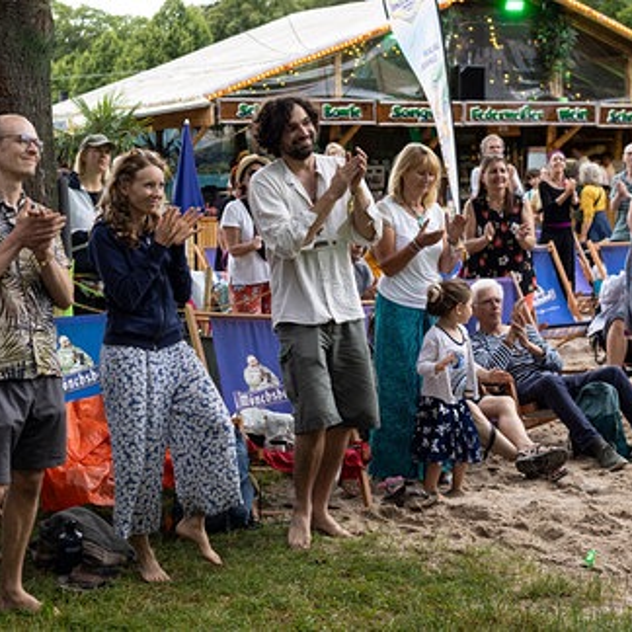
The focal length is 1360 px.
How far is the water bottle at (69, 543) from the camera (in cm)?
539.5
